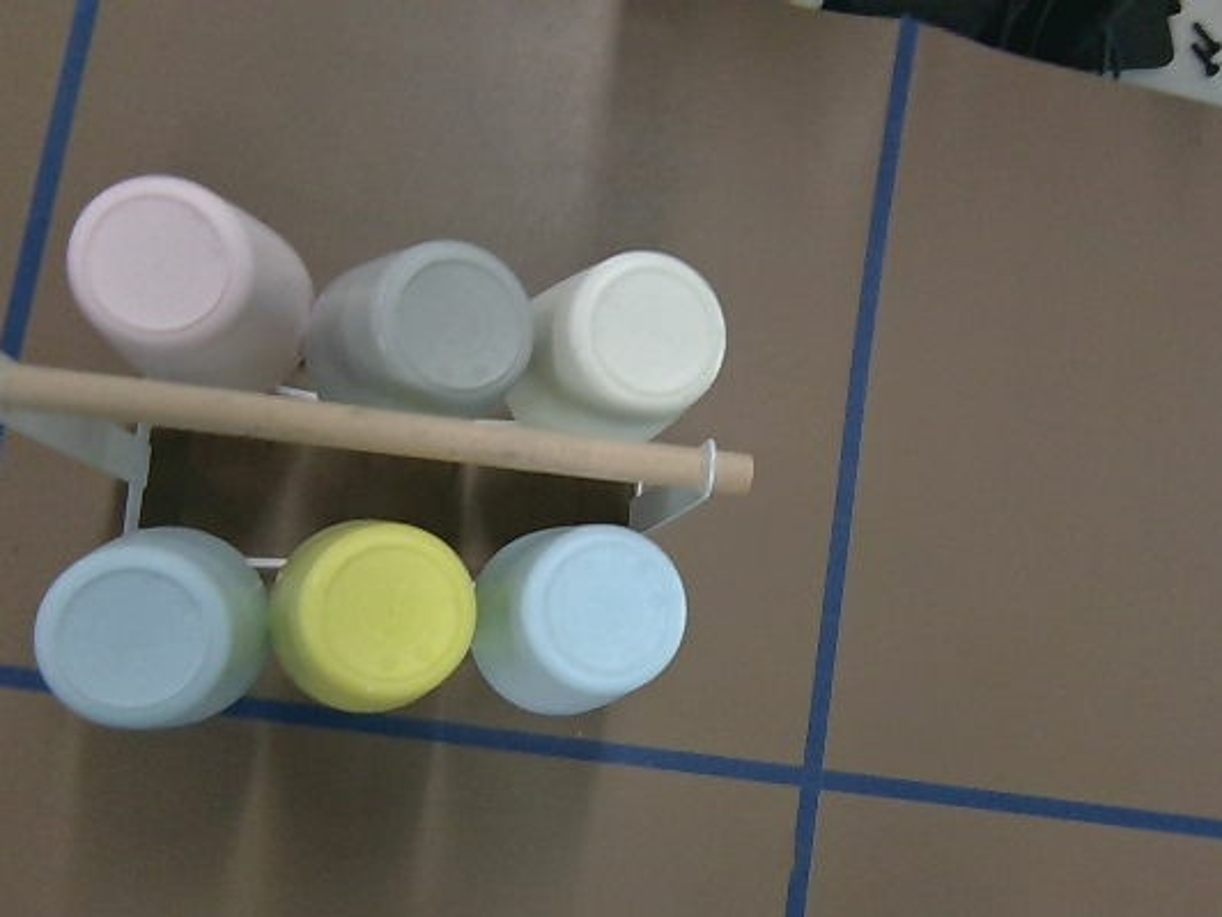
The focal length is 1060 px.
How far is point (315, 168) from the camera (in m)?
0.506
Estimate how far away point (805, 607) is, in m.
0.528
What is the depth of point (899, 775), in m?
0.528
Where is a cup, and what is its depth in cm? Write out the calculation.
Location: (189, 286)
Edges: (68, 255), (308, 310)
Apparent size = √((308 - 68)² + (310 - 255)²) = 246 px
Real size ≈ 8.3 cm
Distance from the camera = focal length × real size / apparent size = 1060 × 8.3 / 246 = 35.8 cm
